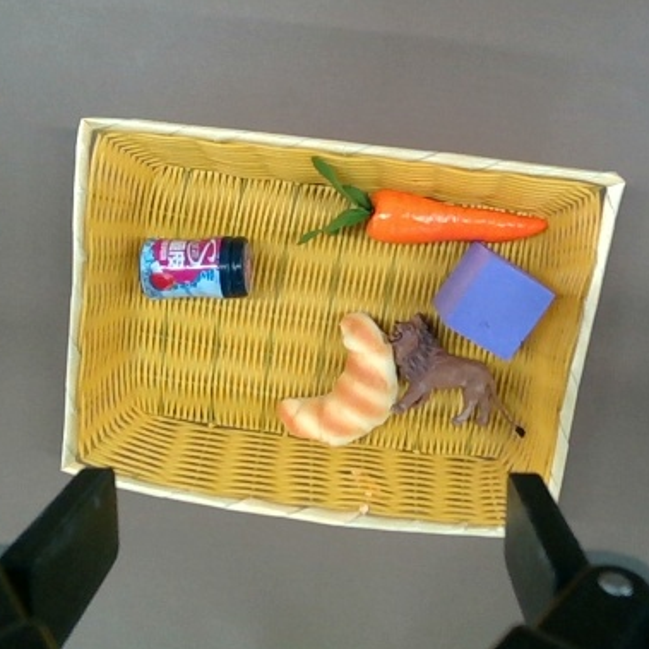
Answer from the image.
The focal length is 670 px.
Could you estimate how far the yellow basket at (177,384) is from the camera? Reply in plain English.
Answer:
Its depth is about 560 millimeters.
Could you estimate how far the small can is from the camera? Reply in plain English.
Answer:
Its depth is about 494 millimeters.
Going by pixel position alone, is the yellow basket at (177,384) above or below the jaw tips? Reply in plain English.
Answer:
The yellow basket at (177,384) appears above the jaw tips in the shot.
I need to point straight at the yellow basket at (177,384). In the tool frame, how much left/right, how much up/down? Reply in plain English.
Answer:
You'd move 142 millimeters left and 103 millimeters down.
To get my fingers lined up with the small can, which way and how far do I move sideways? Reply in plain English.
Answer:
Should be 98 millimeters left.
